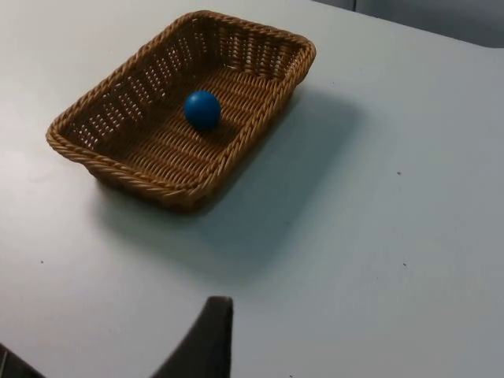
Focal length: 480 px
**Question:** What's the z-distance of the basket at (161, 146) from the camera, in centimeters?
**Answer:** It's 56.1 centimeters away.

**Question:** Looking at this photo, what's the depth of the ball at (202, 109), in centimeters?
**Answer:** Roughly 54.9 centimeters.

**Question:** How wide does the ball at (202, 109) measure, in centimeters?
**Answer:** Just about 4.3 centimeters.

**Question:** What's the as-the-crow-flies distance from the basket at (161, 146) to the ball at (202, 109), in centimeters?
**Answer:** Estimated: 6.5 centimeters.

